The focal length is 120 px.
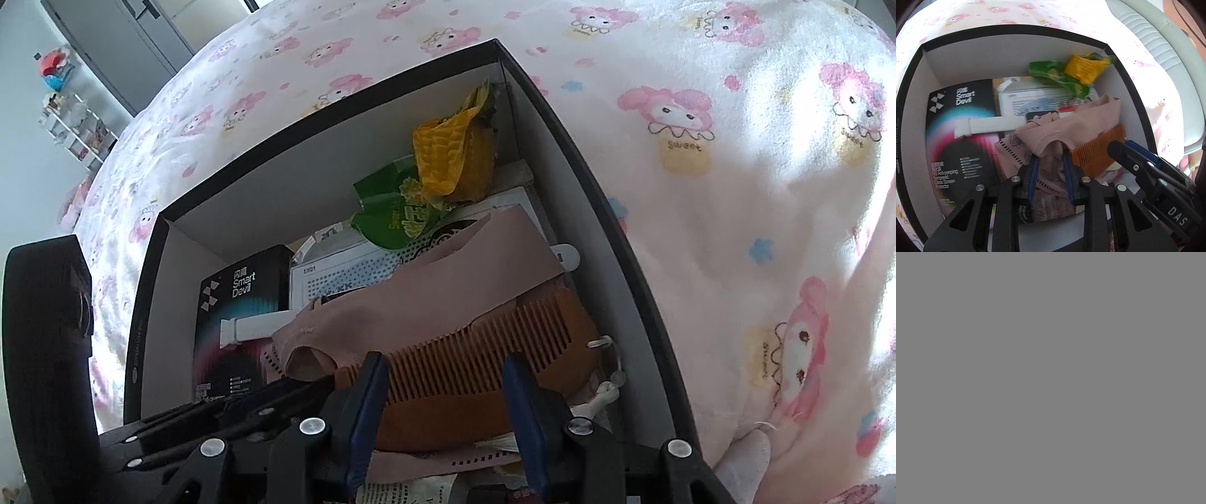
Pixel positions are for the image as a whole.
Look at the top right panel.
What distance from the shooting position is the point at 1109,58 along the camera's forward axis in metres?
0.15

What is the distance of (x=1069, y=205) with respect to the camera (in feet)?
0.34

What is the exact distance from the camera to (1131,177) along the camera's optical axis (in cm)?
15.0

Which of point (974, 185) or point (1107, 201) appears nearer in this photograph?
point (1107, 201)

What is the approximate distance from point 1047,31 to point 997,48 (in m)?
0.07

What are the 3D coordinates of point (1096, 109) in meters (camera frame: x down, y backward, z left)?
(-0.021, -0.142, -0.058)

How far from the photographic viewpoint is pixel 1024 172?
8.7 centimetres

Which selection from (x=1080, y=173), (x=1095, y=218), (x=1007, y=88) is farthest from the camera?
(x=1007, y=88)

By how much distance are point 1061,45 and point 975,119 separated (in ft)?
0.51

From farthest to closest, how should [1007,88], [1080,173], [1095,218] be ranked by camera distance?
1. [1007,88]
2. [1080,173]
3. [1095,218]

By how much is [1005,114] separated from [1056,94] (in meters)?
0.08

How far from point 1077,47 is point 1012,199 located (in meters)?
0.21

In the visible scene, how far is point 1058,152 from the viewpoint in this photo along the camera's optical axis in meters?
0.12

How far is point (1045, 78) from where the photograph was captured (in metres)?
0.18

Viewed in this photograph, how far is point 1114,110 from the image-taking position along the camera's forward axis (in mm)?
151

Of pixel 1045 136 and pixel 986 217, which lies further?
pixel 1045 136

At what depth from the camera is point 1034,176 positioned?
0.09 m

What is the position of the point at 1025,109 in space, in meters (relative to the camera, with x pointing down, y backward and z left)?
(-0.021, -0.144, 0.032)

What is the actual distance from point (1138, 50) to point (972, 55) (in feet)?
1.90

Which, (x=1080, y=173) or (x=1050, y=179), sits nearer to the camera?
(x=1080, y=173)

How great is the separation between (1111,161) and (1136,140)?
0.199 ft

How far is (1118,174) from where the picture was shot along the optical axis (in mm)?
163

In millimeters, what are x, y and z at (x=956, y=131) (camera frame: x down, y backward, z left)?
(6, -94, 95)
